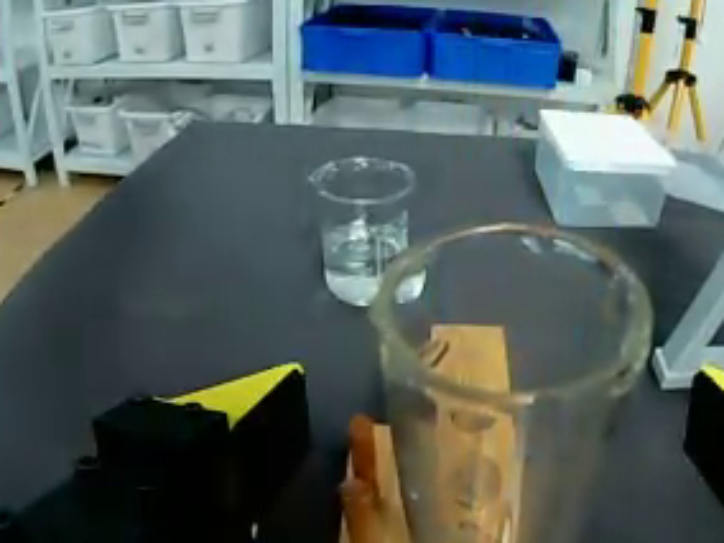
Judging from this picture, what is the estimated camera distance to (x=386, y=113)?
2017mm

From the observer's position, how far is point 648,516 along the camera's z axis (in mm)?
215

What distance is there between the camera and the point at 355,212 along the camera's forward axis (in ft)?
1.06

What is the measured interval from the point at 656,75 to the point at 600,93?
614mm

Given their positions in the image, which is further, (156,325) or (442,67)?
(442,67)

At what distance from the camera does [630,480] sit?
0.769 ft

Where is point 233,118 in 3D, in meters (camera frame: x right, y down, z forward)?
(-0.514, -0.561, 1.981)

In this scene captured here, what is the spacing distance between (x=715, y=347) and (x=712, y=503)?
112 millimetres

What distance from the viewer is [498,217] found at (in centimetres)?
45.7

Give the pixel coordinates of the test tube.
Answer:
(506, 467)

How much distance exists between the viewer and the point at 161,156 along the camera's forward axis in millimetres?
580

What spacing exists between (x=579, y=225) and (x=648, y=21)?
1296 mm

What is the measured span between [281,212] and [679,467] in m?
0.37

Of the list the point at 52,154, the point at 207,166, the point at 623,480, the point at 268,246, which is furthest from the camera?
the point at 52,154

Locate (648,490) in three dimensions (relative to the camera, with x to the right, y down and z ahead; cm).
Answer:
(13.4, 11.6, 22.7)

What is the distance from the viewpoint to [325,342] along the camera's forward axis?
0.34 metres

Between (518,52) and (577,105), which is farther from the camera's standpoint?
(577,105)

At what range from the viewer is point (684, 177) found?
17.83 inches
